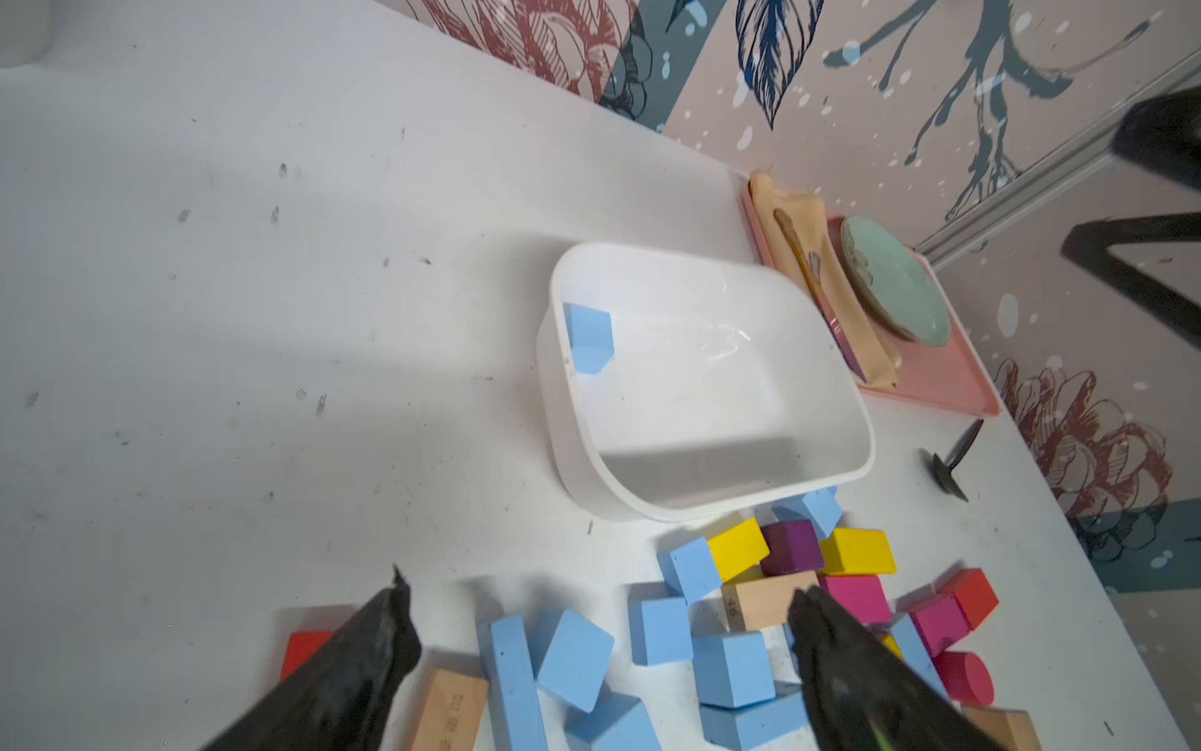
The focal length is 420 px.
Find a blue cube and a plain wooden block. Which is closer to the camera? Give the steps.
Blue cube: at (660, 632), depth ~ 22.8 cm
Plain wooden block: at (456, 694), depth ~ 17.8 cm
Comparison: 17.8 < 22.8
Closer: plain wooden block
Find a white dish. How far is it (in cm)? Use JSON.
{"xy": [719, 420], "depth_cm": 33.5}
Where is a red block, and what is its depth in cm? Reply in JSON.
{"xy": [969, 587], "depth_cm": 36.2}
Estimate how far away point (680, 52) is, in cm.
46.1
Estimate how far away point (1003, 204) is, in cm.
66.7
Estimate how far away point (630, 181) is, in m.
0.429
